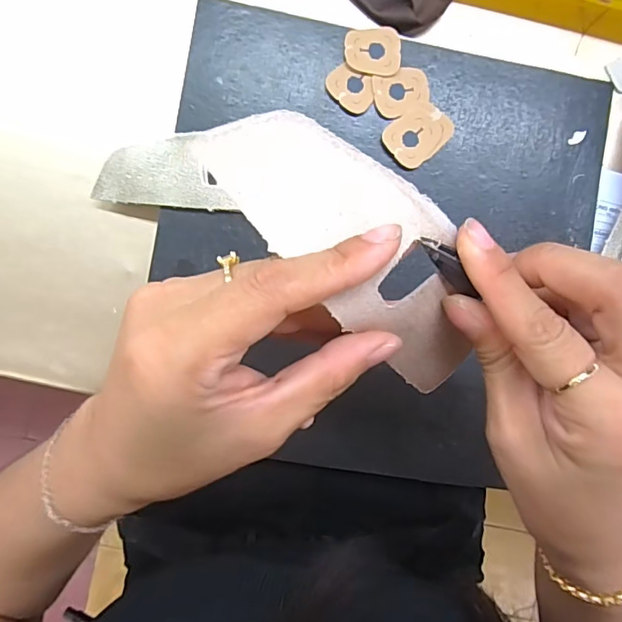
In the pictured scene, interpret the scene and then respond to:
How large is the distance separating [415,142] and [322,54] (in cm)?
8.7

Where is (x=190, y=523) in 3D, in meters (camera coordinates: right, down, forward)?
(-0.091, 0.163, 0.400)

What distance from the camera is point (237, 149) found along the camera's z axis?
0.521 ft

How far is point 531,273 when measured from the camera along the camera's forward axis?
0.518ft

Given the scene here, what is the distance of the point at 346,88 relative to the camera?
0.320m

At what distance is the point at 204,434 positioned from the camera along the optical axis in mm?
162

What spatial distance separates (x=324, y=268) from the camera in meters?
0.143

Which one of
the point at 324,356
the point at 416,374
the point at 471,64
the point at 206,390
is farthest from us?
the point at 471,64

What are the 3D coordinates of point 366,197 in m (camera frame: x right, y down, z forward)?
(0.019, -0.038, 0.157)

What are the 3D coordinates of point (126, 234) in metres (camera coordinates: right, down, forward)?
(-0.132, -0.057, 0.360)

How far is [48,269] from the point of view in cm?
35.8

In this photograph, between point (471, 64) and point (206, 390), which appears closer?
point (206, 390)

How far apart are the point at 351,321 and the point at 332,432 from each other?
0.208 meters

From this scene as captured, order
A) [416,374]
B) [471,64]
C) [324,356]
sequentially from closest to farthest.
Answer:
1. [324,356]
2. [416,374]
3. [471,64]

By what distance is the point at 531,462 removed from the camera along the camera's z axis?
0.170 m

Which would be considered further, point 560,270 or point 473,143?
point 473,143

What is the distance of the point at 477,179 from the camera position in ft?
1.075

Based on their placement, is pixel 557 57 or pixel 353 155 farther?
pixel 557 57

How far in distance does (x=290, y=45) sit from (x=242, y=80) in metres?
0.041

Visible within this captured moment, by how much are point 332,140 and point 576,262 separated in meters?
0.089

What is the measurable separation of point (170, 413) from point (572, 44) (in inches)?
15.12

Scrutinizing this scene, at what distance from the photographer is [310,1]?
333 millimetres

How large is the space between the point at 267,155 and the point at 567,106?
273 mm
